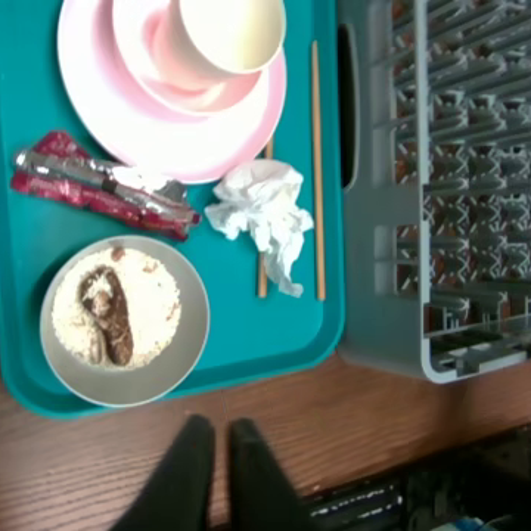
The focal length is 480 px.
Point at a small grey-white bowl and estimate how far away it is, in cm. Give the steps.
Position in the image: (117, 388)
Edge pixels: (124, 236), (124, 406)
Apparent size = 406 - 236 = 170 px
Real size ~ 12.0 cm
Depth = focal length * real size / apparent size = 480 * 12.0 / 170 = 33.9 cm
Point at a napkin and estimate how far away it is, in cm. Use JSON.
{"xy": [257, 208], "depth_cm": 38.8}
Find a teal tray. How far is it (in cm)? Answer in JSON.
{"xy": [276, 332], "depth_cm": 44.2}
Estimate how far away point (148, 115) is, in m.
0.370
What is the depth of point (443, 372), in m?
0.399
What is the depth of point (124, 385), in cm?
35.3
